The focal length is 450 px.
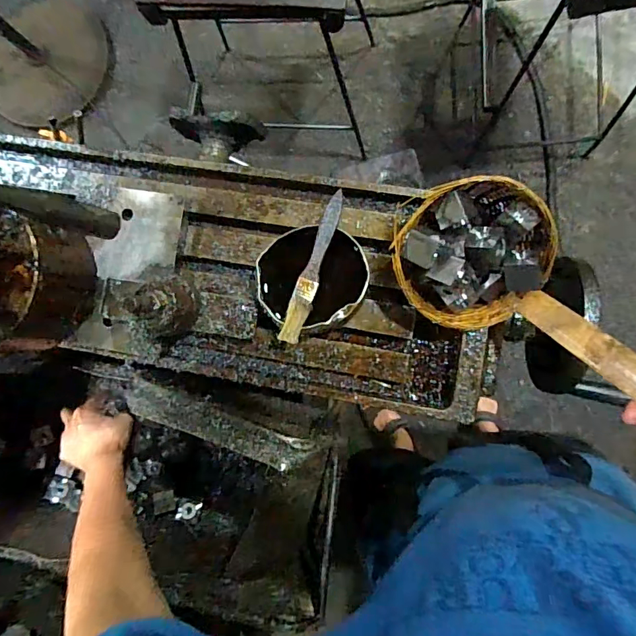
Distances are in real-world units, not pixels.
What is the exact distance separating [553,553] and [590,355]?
0.492 feet

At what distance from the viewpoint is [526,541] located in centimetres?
32.9

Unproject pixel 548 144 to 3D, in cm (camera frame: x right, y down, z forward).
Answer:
(66.4, -50.2, 127.0)

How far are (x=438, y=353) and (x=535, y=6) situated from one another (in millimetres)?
1325

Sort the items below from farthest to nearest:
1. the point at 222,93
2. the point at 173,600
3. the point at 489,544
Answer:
the point at 222,93
the point at 173,600
the point at 489,544

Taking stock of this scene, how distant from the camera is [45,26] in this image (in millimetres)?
1370

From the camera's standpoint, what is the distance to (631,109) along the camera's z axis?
123.4 centimetres

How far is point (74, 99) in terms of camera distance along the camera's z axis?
148.1 cm

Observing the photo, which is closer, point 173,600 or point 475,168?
point 173,600

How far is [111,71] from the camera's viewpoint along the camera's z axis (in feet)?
4.947

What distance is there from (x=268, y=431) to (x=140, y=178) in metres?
0.333

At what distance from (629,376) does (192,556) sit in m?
0.553

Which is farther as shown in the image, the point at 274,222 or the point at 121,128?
the point at 121,128

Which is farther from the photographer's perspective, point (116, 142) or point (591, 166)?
point (116, 142)

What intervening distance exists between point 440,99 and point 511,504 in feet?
4.282

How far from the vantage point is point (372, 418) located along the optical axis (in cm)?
129.7

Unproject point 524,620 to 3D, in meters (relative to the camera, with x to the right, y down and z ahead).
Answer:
(0.117, 0.171, 0.271)

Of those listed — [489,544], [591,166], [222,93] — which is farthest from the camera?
[222,93]

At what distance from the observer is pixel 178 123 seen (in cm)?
70.6

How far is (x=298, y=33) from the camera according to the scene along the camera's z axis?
4.469 ft

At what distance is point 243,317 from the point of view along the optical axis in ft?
1.529

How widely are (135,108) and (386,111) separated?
0.882 meters

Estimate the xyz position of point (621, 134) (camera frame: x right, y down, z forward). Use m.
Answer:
(0.857, -0.519, 1.243)
